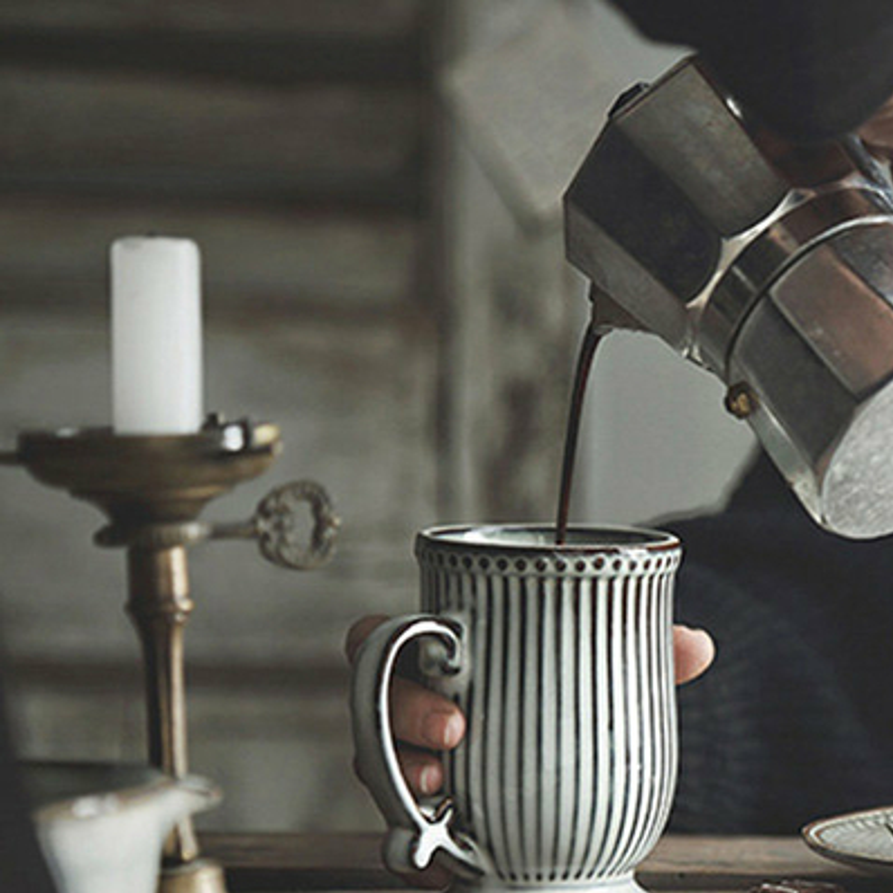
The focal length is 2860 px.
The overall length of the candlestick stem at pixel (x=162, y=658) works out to 10.9 centimeters.
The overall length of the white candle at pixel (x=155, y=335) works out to 7.0 centimeters.
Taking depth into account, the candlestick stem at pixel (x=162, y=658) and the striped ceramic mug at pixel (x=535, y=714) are 13.1 centimeters apart.
